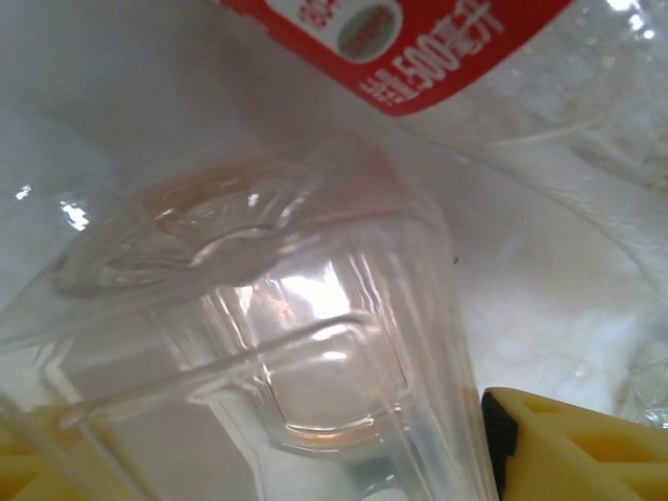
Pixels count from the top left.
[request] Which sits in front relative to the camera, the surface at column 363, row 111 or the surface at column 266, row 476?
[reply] The surface at column 363, row 111 is closest.
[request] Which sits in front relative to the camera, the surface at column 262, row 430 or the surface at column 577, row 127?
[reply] The surface at column 577, row 127 is closest.
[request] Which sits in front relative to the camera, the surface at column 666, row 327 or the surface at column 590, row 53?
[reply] The surface at column 590, row 53 is closest.
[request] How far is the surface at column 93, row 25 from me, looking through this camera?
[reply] About 0.074m.
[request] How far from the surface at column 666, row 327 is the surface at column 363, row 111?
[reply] Looks like 0.129m.
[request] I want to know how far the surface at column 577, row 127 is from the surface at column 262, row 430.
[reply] My estimate is 0.119m.
